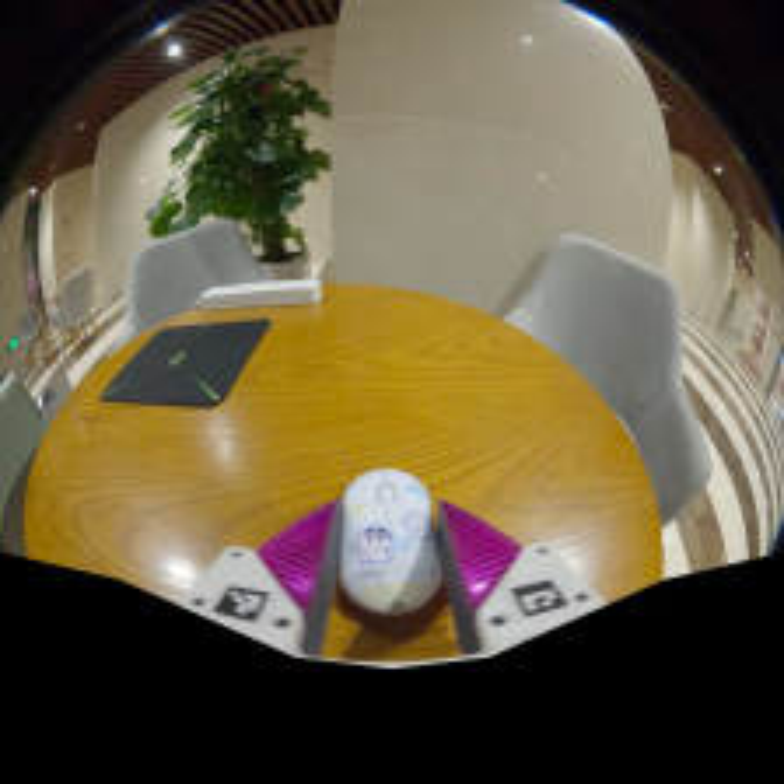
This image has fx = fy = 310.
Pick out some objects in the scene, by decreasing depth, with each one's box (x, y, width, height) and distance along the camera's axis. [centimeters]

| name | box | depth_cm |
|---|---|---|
| gray chair | [112, 220, 147, 130] | 85.0 |
| white box | [196, 280, 126, 28] | 47.5 |
| black mouse pad | [102, 318, 168, 88] | 34.2 |

